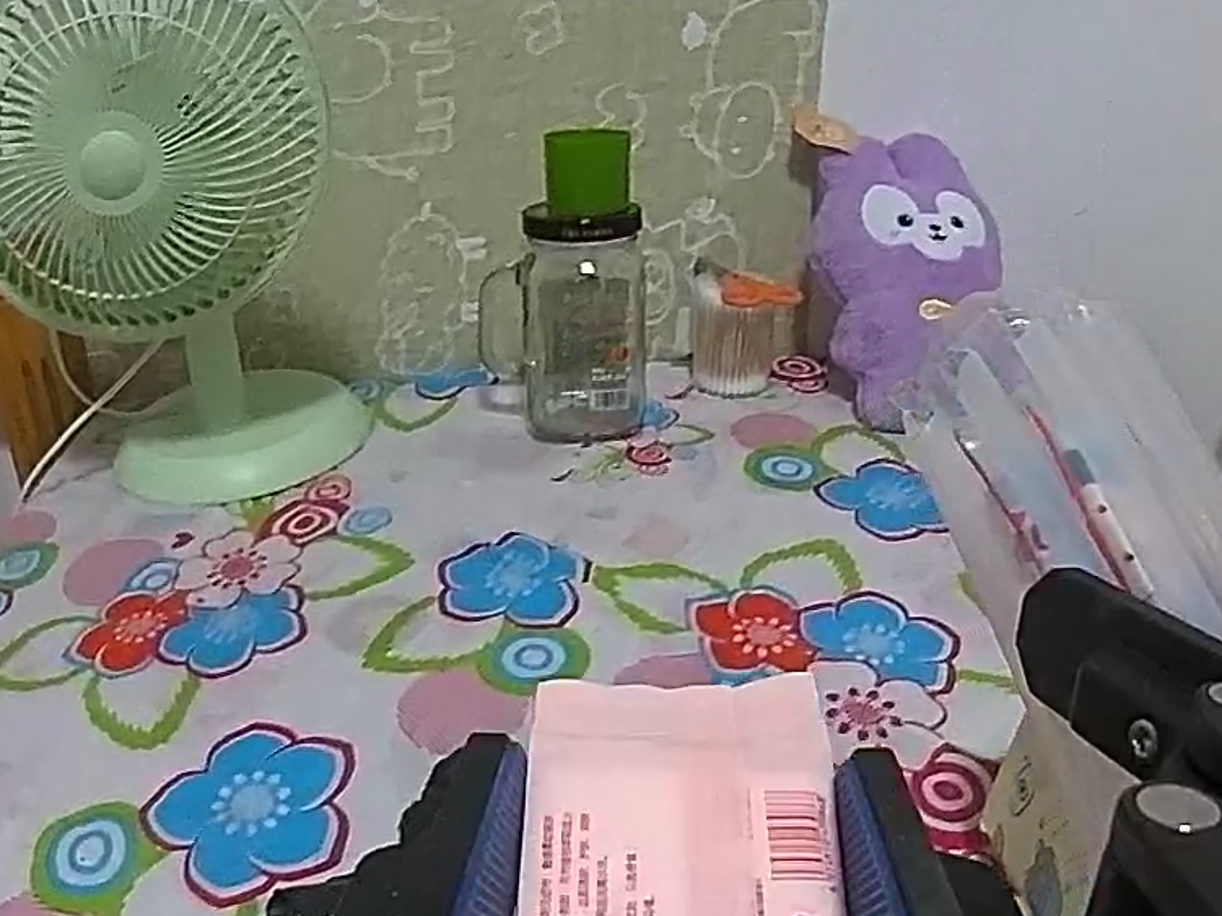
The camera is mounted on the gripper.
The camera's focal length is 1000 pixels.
Q: Viewed from the camera, which direction does the purple plush move if it trades places with the green cap at 589,168: left or right? Format: JSON
A: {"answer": "left"}
Q: If the green fan and the purple plush were both pushed leftward across the camera's view, which of the purple plush or the green fan would be in the lead? Format: JSON
A: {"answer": "the green fan"}
Q: Hooking the green fan and towing it leftward across the picture would take it which way, toward the centre or away from the centre? Format: JSON
A: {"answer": "away from the centre"}
